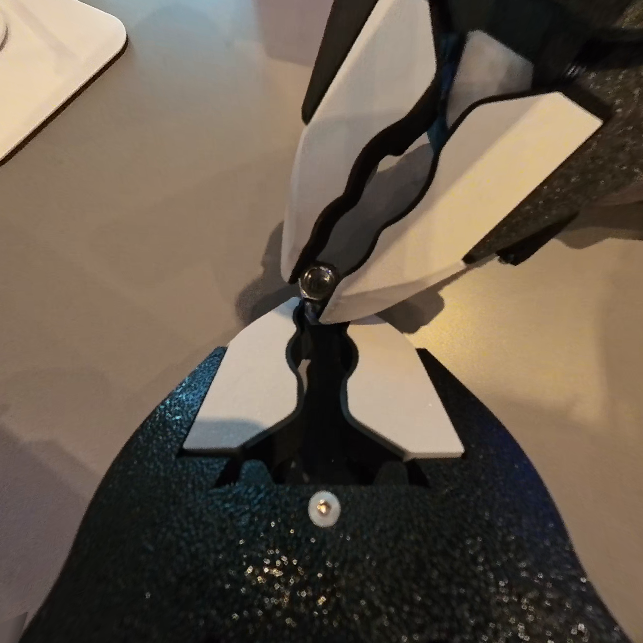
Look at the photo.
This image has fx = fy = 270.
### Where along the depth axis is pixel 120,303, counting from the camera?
153 mm

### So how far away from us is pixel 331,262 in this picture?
159 mm

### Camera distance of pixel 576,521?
124 mm

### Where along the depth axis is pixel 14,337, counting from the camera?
148 mm

